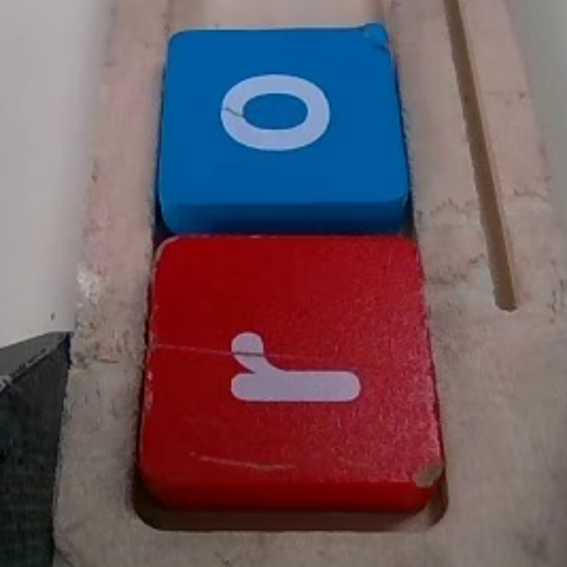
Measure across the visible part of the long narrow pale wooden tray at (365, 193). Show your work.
Real span ≈ 6.0 cm
Endpoints: (88, 193), (548, 193)
Span in the image = 548 - 88 = 460 px
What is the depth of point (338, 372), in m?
0.090
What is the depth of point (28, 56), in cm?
12.8
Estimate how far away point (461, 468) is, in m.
0.089
